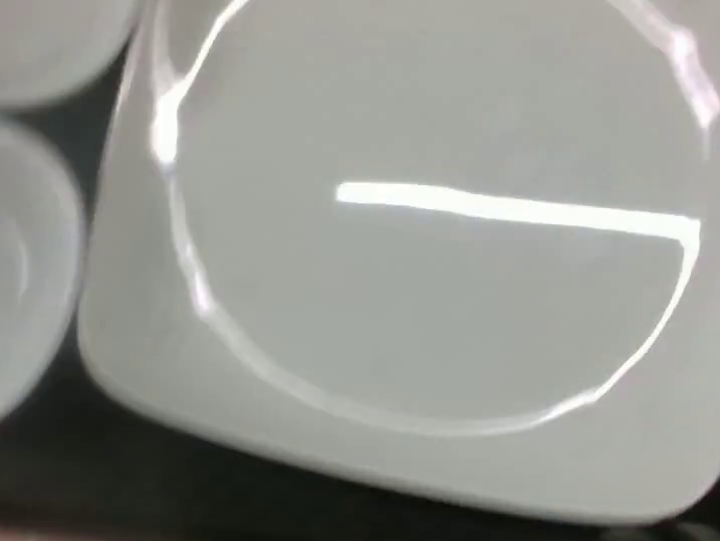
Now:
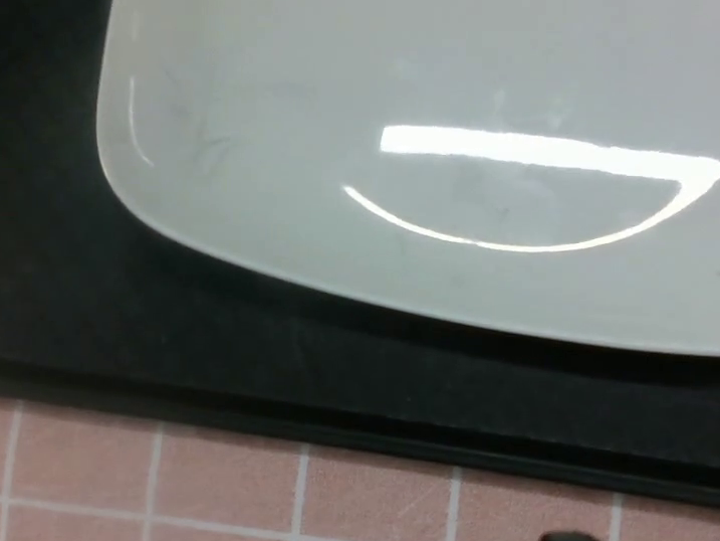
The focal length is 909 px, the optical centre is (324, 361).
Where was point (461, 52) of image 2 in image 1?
[403, 243]
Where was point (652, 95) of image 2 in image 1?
[559, 281]
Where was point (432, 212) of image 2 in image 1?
[380, 376]
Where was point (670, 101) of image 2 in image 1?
[574, 287]
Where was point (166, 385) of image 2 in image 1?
[159, 519]
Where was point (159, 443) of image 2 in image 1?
out of view
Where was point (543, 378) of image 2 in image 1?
[473, 513]
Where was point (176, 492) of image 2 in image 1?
out of view
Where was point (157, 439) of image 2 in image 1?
out of view
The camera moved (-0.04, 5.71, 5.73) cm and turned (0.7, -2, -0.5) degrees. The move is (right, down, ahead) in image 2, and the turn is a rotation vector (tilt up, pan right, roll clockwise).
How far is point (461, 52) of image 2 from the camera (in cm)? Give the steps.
In image 1: (403, 243)
Lens distortion: small
Without the rotation = (403, 243) rotated by (-0.7, 2, 0.5) degrees = (436, 255)
Disparity in y = 255 - 52 = 203 px
Pixels from centre = 255 - 361 = -106 px
Depth = (focal length * move down - pixels from centre * move ahead) / disparity = (909 * 5.71 - (-106) * 5.73) / 203 = (5190.39 - (-607.38)) / 203 = 5797.77 / 203 = 28.6 cm
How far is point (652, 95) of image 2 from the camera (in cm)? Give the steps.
In image 1: (559, 281)
Lens distortion: small
Without the rotation = (559, 281) rotated by (-0.7, 2, 0.5) degrees = (594, 294)
Disparity in y = 294 - 95 = 199 px
Pixels from centre = 294 - 361 = -67 px
Depth = (focal length * move down - pixels from centre * move ahead) / disparity = (909 * 5.71 - (-67) * 5.73) / 199 = (5190.39 - (-383.91)) / 199 = 5574.3 / 199 = 28.0 cm
